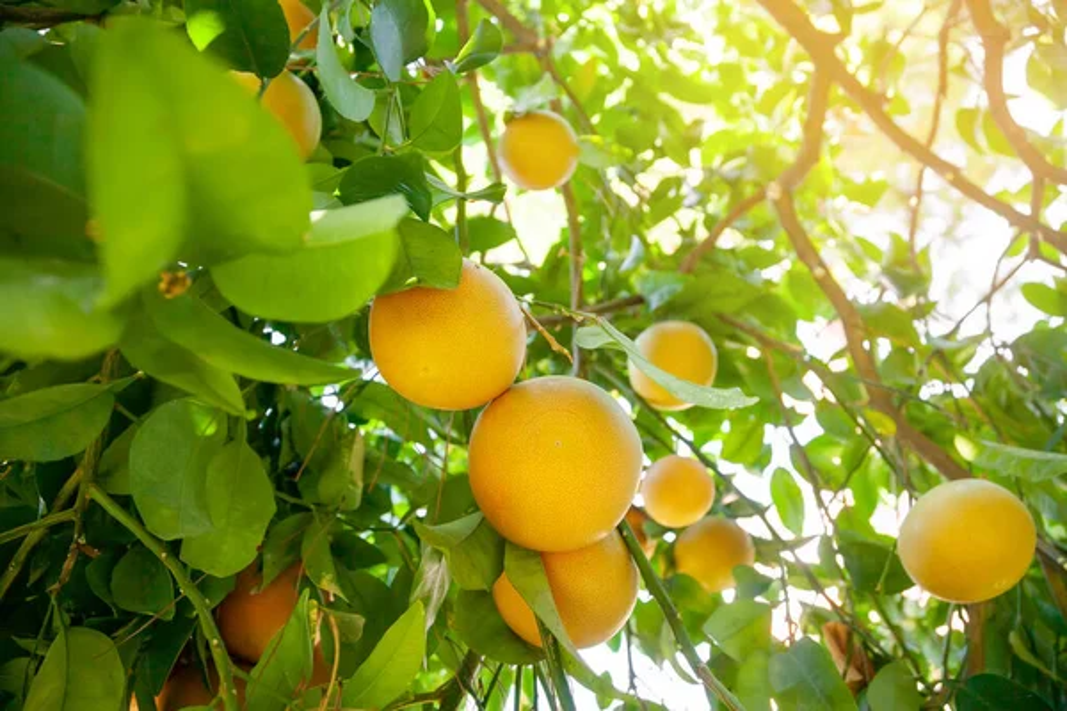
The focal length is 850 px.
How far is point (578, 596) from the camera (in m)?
0.718
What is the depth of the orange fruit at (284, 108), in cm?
85.5
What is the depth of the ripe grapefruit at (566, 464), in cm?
66.6
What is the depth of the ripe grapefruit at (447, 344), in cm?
64.5
